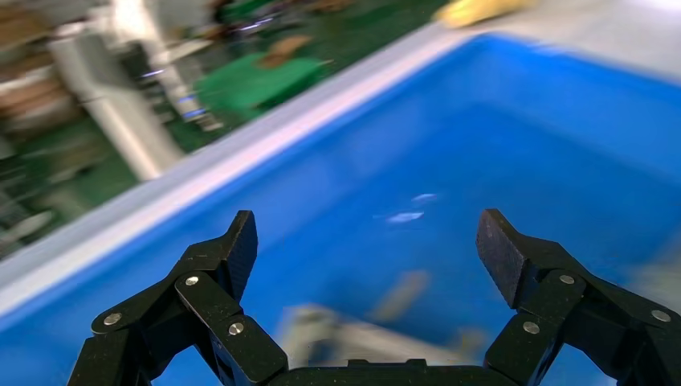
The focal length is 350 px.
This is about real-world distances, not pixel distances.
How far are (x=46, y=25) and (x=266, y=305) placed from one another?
11.022ft

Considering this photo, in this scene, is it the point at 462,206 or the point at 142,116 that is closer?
the point at 462,206

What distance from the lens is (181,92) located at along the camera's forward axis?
2.117 meters

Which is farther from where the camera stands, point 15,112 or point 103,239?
point 15,112

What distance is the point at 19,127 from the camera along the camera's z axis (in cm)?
270.3

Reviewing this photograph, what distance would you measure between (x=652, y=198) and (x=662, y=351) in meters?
0.256

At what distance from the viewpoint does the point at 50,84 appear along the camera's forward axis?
106.43 inches

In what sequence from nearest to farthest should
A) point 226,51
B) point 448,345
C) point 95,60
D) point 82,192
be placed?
1. point 448,345
2. point 95,60
3. point 82,192
4. point 226,51

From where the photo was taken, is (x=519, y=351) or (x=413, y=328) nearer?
(x=519, y=351)

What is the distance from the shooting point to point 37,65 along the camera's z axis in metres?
2.613

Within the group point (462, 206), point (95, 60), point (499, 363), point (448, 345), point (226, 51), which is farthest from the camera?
point (226, 51)

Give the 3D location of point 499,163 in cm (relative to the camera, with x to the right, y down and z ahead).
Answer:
(14.9, -3.2, 32.8)

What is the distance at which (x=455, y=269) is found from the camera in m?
0.269

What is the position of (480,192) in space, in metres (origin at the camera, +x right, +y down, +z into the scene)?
(0.125, -0.004, 0.312)

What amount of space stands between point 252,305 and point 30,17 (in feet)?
11.051

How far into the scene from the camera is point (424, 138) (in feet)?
1.217

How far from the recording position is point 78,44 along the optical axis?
1592 millimetres

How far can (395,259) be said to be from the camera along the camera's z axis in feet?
0.941

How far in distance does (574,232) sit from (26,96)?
11.884ft

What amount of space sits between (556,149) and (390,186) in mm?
156

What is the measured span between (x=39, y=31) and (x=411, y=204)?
3399 millimetres

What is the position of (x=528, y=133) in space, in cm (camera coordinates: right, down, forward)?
(18.5, -6.3, 34.3)

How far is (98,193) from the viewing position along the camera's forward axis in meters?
2.115
